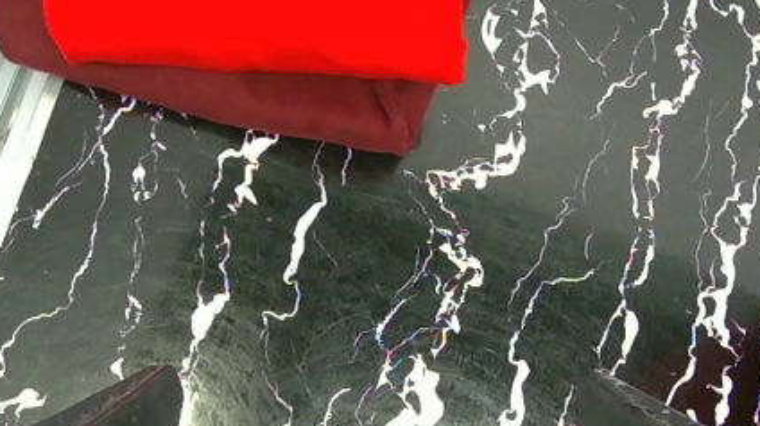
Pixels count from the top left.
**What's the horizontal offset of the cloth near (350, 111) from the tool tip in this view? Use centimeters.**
1.8 left

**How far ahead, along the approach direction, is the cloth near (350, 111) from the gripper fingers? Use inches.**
8.7

